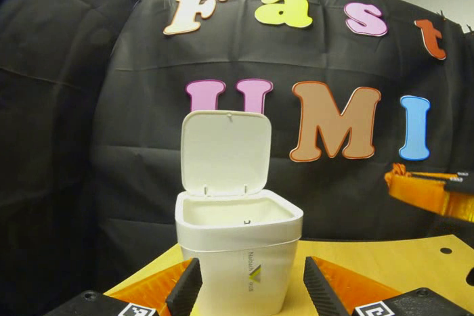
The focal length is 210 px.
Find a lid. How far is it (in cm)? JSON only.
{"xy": [225, 135], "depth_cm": 42.7}
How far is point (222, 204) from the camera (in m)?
0.445
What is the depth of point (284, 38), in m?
0.669
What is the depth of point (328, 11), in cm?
62.0
